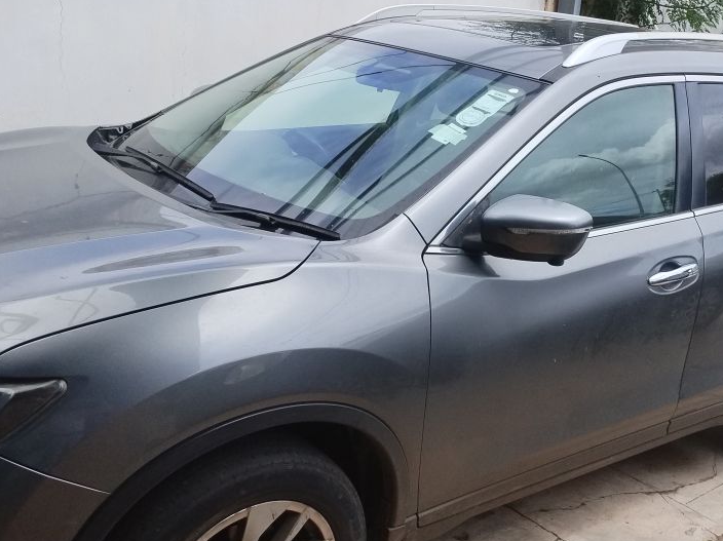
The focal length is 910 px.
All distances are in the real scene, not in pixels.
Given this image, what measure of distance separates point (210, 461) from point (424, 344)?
2.04ft

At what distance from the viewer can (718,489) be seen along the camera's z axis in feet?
12.1

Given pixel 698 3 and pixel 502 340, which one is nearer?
pixel 502 340

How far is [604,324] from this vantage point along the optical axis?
109 inches

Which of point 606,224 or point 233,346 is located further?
point 606,224

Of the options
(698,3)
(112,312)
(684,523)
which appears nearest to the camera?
(112,312)

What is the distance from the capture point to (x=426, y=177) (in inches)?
102

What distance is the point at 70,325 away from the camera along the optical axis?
1.91 metres

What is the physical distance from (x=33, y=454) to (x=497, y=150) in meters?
1.48

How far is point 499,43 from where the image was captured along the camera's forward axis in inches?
122

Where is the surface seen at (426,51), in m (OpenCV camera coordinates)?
(0.23, -0.76, 3.12)

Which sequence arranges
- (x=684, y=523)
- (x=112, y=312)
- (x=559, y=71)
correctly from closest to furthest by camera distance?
(x=112, y=312) → (x=559, y=71) → (x=684, y=523)

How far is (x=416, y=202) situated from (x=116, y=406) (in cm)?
100

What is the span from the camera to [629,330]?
2.84m

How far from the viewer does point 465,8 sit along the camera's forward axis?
3848 mm

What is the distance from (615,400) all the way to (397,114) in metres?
1.17

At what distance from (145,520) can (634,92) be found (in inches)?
80.3

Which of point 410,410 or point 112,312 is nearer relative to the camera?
point 112,312

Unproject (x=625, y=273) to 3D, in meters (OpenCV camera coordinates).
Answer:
(0.83, 0.01, 2.82)

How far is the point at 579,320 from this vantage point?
2701 mm

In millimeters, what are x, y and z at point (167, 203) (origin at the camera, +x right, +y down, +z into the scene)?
(-538, -187, 2580)

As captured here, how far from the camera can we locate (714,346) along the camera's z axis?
10.3ft

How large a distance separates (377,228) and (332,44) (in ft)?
4.17
